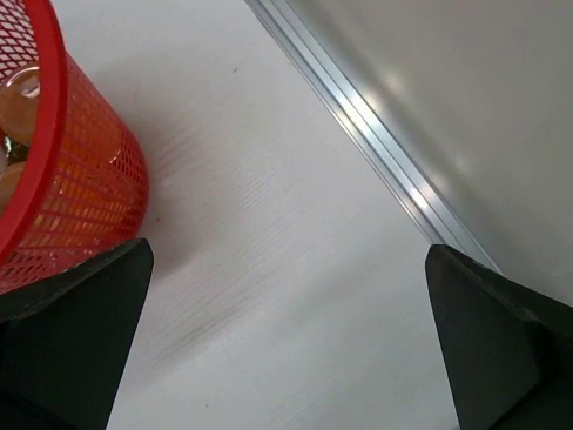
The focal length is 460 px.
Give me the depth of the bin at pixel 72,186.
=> approx. 28.3cm
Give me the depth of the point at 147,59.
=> approx. 46.6cm
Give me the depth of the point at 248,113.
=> approx. 44.7cm
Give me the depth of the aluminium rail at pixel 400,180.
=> approx. 42.6cm
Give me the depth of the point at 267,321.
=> approx. 41.4cm
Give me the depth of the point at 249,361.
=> approx. 41.0cm
